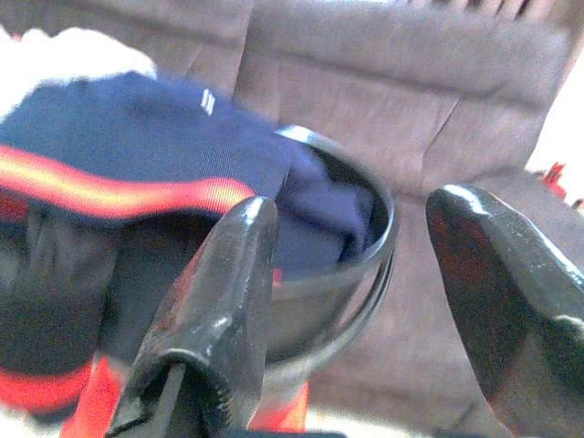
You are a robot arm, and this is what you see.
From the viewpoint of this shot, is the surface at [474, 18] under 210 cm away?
yes
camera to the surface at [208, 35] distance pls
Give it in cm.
roughly 96.2 cm
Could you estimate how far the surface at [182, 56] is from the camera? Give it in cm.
roughly 95.6 cm
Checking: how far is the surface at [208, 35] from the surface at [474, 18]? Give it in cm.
roughly 68.0 cm
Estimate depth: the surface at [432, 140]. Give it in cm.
roughly 96.3 cm
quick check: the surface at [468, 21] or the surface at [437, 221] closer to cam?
the surface at [437, 221]
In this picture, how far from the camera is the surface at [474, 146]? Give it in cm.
roughly 96.0 cm
